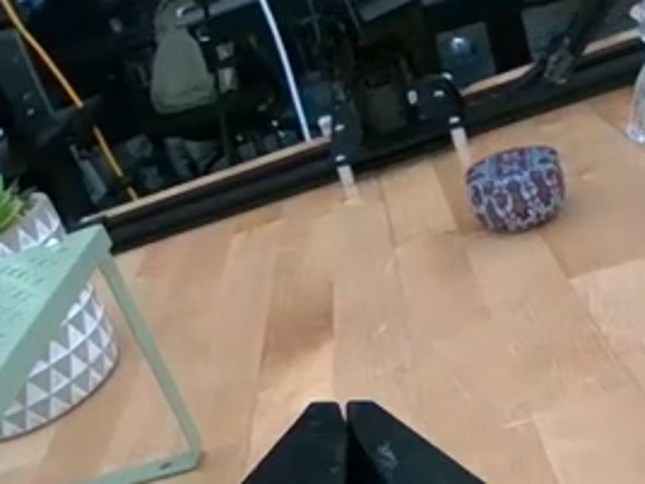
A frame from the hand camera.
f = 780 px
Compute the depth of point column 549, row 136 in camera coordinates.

Roughly 690 mm

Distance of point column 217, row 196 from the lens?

Roughly 809 mm

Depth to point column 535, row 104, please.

Roughly 751 mm

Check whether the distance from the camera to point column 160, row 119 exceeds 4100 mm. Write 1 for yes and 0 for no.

0

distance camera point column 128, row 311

Roughly 387 mm

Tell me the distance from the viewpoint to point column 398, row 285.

Roughly 531 mm

